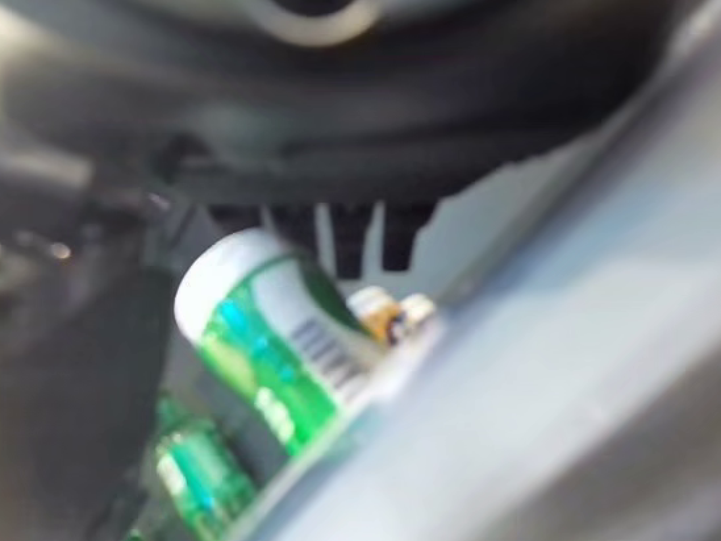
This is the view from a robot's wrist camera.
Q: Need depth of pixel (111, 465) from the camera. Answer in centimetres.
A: It's 7.3 centimetres away.
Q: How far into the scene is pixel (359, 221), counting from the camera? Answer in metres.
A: Roughly 0.116 metres.
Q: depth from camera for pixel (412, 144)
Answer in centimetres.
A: The camera is 6.1 centimetres from pixel (412, 144).
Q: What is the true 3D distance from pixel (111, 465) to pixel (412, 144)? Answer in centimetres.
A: About 7.9 centimetres apart.
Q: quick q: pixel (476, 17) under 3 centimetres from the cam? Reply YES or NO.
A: NO
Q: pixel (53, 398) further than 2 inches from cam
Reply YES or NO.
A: YES
